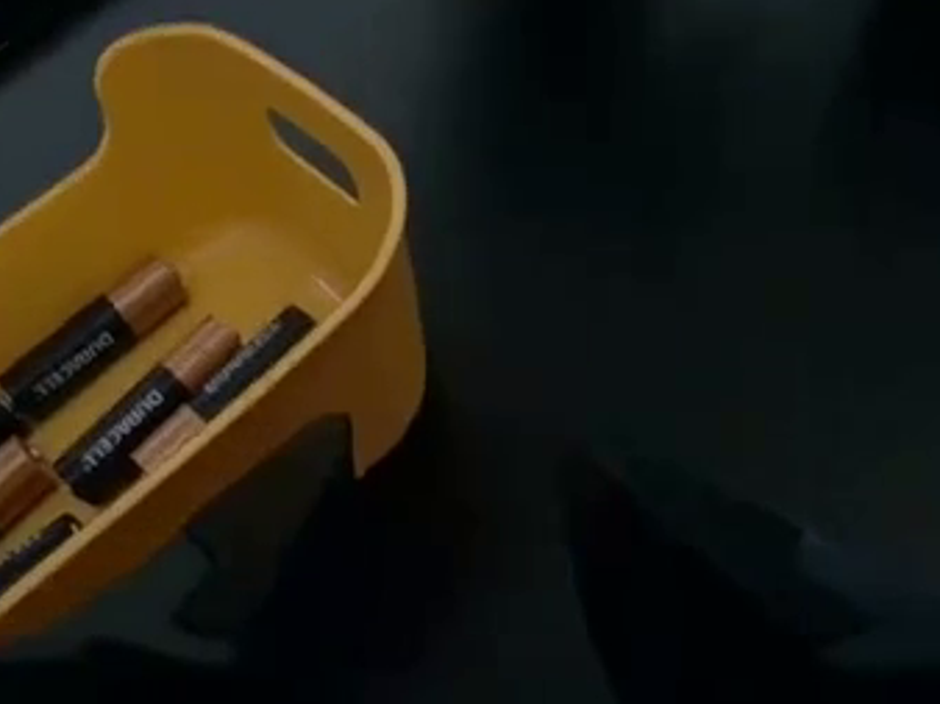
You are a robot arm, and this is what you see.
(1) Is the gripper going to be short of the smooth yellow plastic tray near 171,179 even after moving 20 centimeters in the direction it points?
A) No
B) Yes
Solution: A
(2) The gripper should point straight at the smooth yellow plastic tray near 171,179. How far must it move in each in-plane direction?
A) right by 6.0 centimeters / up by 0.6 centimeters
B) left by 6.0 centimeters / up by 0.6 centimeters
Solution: B
